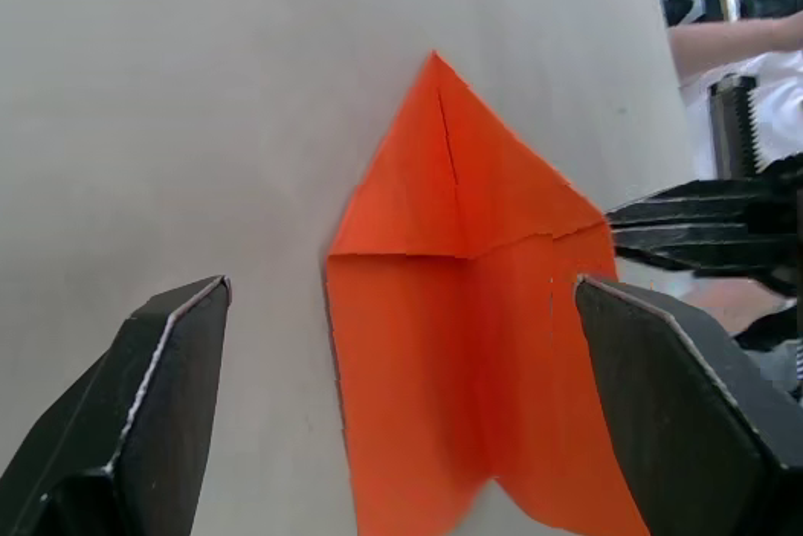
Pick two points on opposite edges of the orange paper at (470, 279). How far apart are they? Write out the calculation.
Physical size: about 14.0 cm
Endpoints: (440, 59), (499, 482)
Size in pixels = sqrt((499 - 440)^2 + (482 - 59)^2) = 427 px
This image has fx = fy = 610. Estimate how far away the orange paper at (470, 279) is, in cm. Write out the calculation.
Distance from the camera = focal length * physical size / size in pixels = 610 * 14.0 / 427 = 20.0 cm
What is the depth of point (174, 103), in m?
0.122
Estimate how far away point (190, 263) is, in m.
0.118
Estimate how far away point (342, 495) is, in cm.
14.1
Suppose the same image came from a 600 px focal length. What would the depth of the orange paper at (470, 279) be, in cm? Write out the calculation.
Distance from the camera = focal length * physical size / size in pixels = 600 * 14.0 / 427 = 19.7 cm
